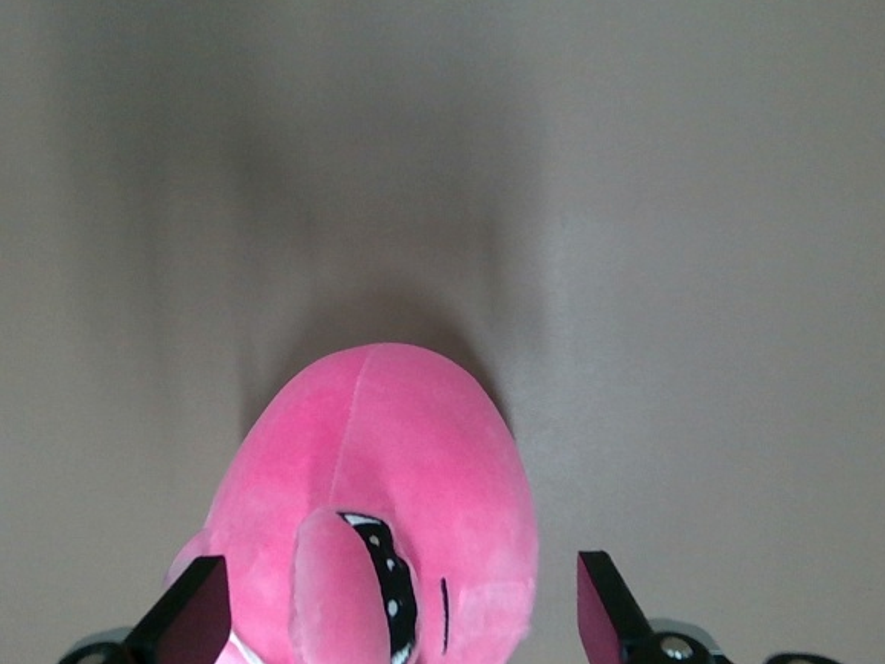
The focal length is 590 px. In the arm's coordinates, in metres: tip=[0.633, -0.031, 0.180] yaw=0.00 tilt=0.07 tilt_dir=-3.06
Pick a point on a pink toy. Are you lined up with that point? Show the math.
Pink toy: at (369, 522)
Spot straight below the gripper: (424, 484)
Gap right in the picture ≈ -0.016 m
Gap up in the picture ≈ -0.002 m
Picture right, in the arm's axes = (cos(yaw), sin(yaw)) = (cos(0.00), sin(0.00)) = (1.000, 0.000)
Picture up, in the arm's axes = (-sin(yaw), cos(yaw)) = (0.000, 1.000)
Move = gap right × picture right + gap up × picture up = -0.016 × (1.000, 0.000) + (-0.002) × (0.000, 1.000) = (-0.016, -0.002) m
Target = tip + move = (0.633, -0.031) + (-0.016, -0.002) = (0.617, -0.033) m
Distance to move = √((-0.016)² + (-0.002)²) = 0.016 m
Lined up (within 0.02 m)? 0.016 < 0.02, so yes
